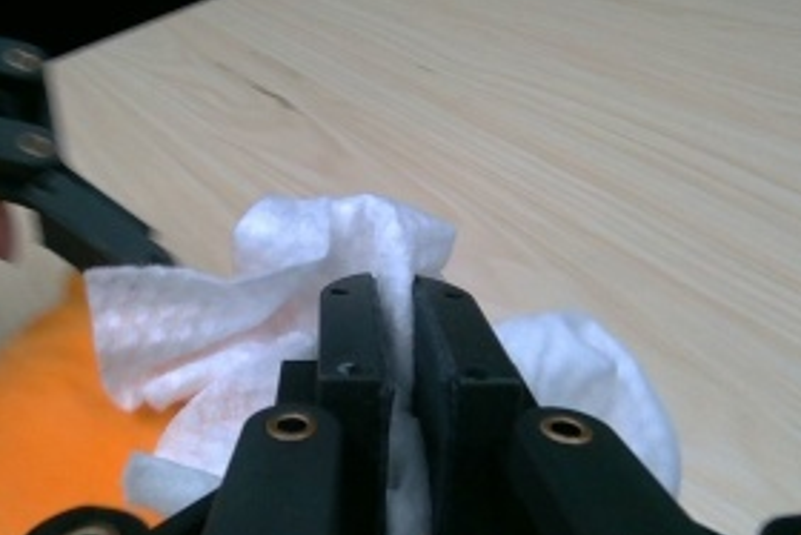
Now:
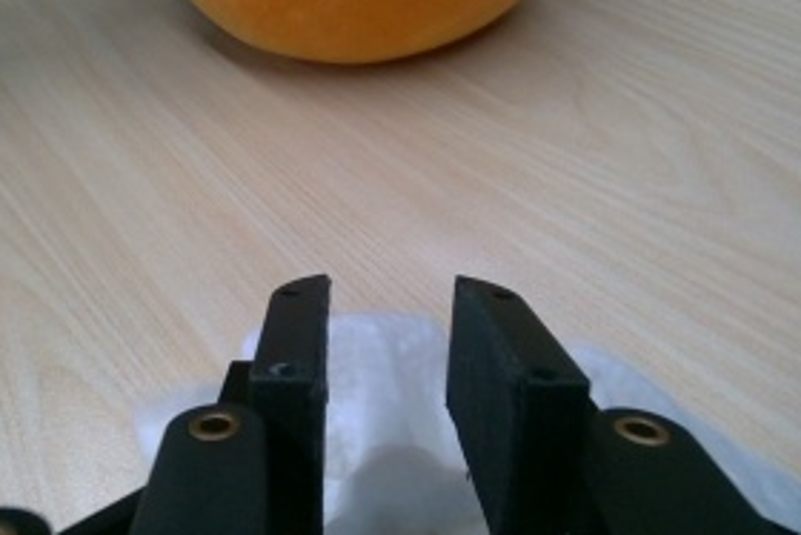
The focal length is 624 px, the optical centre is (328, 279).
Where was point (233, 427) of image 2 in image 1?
on the gripper
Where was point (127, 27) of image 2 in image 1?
hidden
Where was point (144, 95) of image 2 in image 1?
hidden
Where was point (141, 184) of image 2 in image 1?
hidden
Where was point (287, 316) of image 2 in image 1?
on the gripper
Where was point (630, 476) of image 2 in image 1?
on the gripper
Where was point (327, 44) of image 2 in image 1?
hidden
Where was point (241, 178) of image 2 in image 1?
hidden
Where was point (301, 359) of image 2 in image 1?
on the gripper
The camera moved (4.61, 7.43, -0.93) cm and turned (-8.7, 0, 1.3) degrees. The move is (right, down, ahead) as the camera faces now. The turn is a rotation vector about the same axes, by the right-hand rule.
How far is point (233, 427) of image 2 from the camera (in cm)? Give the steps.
In image 1: it moves with the camera, so can't triangulate
Depth ≈ 7.0 cm
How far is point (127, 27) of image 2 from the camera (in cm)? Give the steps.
In image 1: hidden, so can't triangulate
Depth ≈ 26.4 cm
